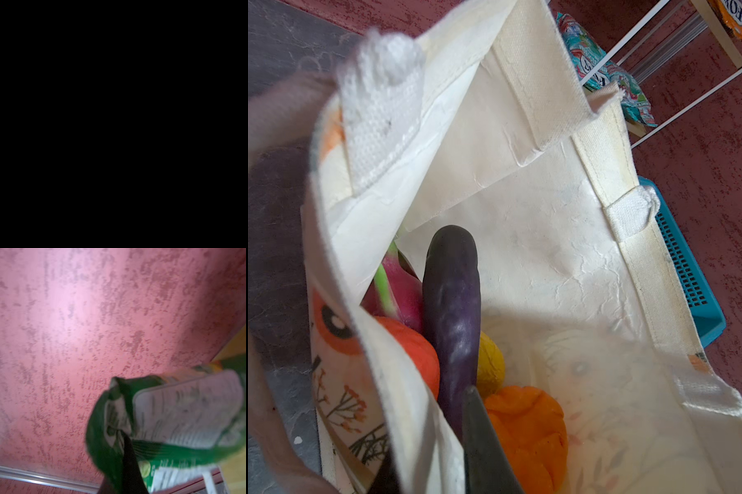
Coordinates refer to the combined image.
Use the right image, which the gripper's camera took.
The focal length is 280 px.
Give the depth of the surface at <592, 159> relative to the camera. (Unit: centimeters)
20.1 cm
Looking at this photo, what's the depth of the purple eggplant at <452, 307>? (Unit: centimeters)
21.2 cm
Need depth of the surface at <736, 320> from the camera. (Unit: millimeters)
719 mm
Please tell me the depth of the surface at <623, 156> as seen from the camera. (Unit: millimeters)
205 mm
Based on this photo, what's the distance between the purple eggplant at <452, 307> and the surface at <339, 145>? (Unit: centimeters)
16.8 cm
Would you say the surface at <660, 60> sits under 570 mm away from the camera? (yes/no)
no
